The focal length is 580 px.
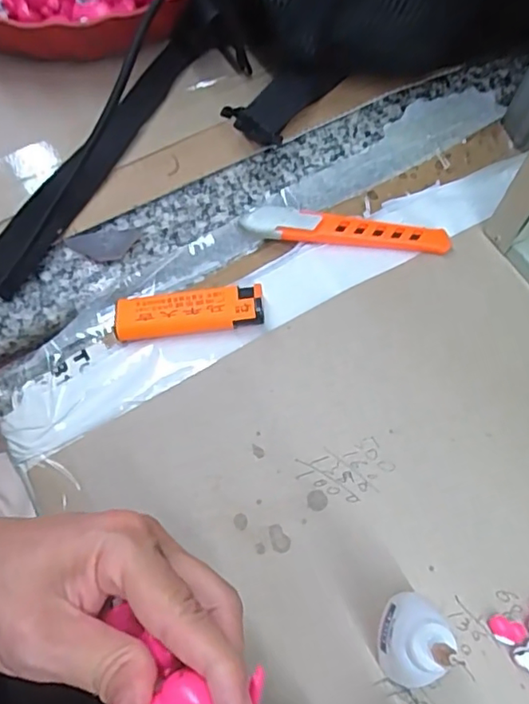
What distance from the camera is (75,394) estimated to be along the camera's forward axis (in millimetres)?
312

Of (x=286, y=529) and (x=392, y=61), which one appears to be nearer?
(x=286, y=529)

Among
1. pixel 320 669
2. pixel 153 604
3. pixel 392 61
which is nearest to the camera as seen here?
pixel 153 604

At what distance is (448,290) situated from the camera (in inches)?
13.02

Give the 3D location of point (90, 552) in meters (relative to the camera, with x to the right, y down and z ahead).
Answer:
(-0.061, 0.070, 0.206)

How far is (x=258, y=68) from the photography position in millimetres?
391

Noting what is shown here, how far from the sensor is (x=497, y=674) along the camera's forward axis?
0.257 meters

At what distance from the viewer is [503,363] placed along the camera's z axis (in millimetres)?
312

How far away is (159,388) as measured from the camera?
31.2cm

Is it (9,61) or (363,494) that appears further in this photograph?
(9,61)

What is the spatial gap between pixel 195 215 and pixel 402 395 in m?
0.164

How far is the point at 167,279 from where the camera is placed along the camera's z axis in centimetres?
34.4

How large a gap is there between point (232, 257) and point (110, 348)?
0.089 meters

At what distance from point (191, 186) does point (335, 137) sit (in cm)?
10.1

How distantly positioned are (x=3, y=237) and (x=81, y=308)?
0.059 m

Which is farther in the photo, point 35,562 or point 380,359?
point 380,359

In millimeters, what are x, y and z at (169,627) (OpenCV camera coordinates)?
(-30, 89, 188)

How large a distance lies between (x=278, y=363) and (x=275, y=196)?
0.110 metres

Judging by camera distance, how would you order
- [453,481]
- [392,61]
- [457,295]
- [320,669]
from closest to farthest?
1. [320,669]
2. [453,481]
3. [457,295]
4. [392,61]

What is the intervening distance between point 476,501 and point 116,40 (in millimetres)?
340

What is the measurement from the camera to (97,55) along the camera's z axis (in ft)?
1.235

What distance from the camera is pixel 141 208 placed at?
355 mm

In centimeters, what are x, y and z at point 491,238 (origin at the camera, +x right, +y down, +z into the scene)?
(13.4, -6.7, 34.3)
